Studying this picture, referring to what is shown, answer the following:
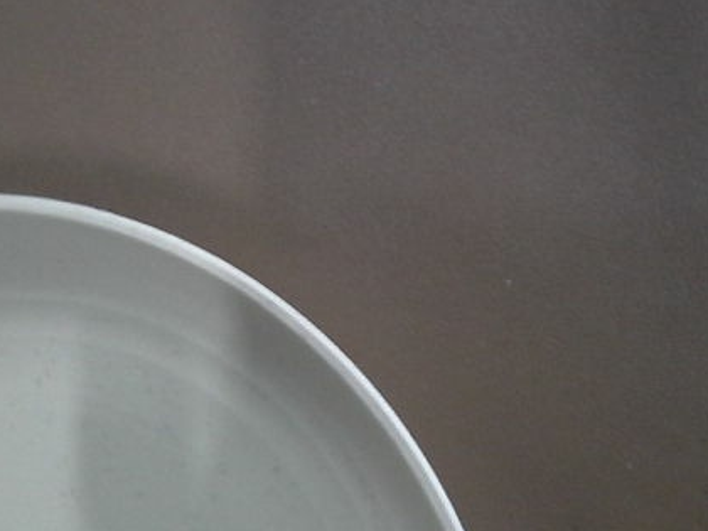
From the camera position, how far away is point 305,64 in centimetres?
17.3

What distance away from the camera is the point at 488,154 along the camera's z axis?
17.0 cm

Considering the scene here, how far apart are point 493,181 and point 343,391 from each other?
0.057 meters

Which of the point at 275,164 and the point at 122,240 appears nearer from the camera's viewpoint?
the point at 122,240

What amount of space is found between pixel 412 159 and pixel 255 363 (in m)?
0.056

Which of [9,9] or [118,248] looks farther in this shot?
[9,9]

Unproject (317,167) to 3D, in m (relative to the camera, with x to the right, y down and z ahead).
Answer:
(-0.008, -0.022, 0.173)

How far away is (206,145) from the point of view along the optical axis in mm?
175

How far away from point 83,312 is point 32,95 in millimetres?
54

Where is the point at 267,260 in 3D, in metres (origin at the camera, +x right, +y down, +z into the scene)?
(-0.019, -0.001, 0.173)

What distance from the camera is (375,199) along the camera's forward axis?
17.2 centimetres

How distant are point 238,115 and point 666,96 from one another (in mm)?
93

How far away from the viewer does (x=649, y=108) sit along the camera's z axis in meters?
0.168

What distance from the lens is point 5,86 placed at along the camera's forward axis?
17.8cm

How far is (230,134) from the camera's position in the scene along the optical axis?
17.4 cm

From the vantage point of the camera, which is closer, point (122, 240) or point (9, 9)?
point (122, 240)

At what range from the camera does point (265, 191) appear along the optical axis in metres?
0.173

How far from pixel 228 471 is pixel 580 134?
104mm

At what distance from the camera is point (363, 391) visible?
0.150m

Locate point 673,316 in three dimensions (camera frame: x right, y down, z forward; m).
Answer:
(0.068, 0.011, 0.166)
